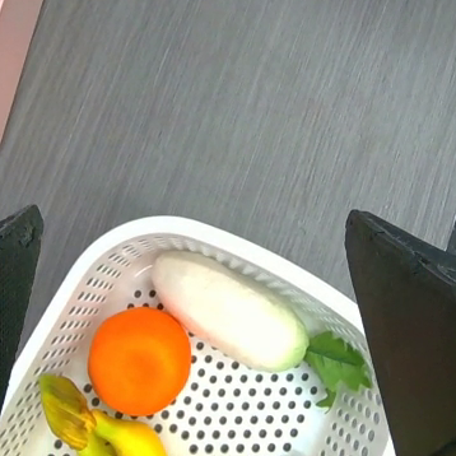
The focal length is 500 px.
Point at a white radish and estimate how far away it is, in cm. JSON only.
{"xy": [222, 306], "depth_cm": 35.6}
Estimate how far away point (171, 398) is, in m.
0.354
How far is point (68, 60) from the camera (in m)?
0.448
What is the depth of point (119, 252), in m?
0.353
